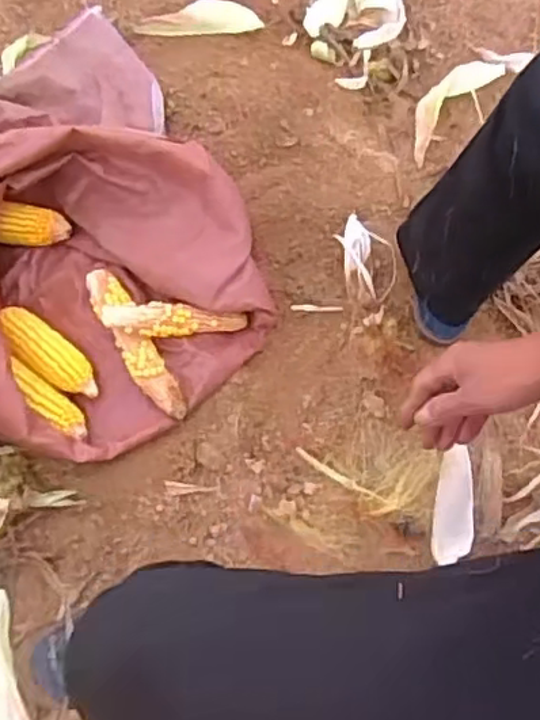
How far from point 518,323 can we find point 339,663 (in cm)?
65.8

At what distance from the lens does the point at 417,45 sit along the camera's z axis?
43.75 inches

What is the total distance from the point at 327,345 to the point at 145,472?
26.2 centimetres

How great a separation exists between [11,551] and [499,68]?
0.902 metres

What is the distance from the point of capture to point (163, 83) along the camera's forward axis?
3.515ft

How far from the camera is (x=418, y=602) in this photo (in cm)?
43.5

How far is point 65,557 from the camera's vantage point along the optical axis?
904 mm

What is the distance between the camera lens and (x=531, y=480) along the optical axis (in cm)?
91.7

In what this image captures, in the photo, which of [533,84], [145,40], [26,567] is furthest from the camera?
[145,40]

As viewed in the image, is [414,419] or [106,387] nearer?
[414,419]

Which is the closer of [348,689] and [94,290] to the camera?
[348,689]

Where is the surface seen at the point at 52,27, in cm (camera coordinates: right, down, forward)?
(-33.6, -52.1, 118.5)

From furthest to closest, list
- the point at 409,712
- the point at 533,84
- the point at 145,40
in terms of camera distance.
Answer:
1. the point at 145,40
2. the point at 533,84
3. the point at 409,712

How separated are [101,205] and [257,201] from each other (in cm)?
19.7

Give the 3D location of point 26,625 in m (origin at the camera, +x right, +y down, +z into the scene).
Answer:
(-0.254, 0.278, 0.882)

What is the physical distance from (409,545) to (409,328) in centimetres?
26.3

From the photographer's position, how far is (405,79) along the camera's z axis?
44.02 inches

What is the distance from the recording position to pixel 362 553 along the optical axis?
89.8 centimetres

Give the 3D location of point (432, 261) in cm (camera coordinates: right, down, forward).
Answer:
(18.2, -11.2, 83.2)

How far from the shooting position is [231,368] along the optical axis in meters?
0.940

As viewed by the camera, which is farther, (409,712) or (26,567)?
(26,567)

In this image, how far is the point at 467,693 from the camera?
16.25 inches

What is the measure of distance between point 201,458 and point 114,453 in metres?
0.097
